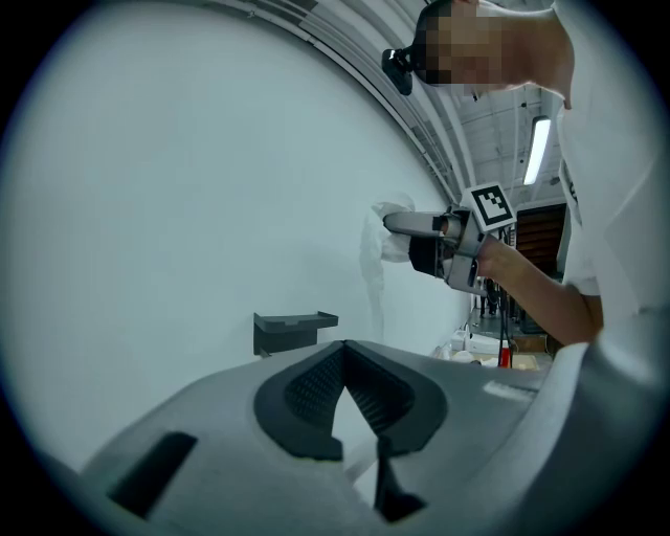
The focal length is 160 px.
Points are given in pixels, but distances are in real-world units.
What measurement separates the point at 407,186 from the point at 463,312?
221.7 centimetres

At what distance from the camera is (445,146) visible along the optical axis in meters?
1.121

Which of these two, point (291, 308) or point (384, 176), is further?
point (384, 176)

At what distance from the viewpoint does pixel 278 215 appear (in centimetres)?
38.5

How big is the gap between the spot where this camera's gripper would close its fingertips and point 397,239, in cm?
17.1

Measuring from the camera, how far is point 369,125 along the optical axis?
77.6 centimetres

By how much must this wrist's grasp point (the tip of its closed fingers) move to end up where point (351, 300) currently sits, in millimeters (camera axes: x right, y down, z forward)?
(41, 63, 422)

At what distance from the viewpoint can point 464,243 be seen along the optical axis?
0.173m

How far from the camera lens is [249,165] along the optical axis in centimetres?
33.2

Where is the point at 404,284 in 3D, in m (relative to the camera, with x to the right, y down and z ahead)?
(0.364, 0.092, 0.810)

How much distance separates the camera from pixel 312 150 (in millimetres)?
471

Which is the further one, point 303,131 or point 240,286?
point 303,131

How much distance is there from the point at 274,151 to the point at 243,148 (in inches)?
3.60

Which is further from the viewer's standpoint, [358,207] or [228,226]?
[358,207]

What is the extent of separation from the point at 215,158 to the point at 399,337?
38.31 inches

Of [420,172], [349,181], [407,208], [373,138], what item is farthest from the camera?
[420,172]

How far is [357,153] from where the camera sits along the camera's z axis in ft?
2.126

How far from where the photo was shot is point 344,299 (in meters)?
0.514

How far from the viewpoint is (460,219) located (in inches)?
7.29

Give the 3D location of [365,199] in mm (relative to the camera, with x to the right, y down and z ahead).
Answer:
(125, -293, 645)

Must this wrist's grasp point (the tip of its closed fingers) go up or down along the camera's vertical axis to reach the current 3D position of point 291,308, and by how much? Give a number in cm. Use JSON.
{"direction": "down", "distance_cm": 5.2}

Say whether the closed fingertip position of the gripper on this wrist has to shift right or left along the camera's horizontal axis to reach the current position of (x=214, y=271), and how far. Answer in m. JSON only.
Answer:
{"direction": "left", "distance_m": 0.260}

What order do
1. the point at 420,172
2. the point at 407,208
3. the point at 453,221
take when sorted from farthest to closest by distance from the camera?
the point at 420,172, the point at 407,208, the point at 453,221

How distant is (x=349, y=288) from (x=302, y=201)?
31.5cm

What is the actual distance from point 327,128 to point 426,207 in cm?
111.2

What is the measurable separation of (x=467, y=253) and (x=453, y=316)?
6.372 ft

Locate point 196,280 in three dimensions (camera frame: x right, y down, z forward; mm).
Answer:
(-278, 26, 252)
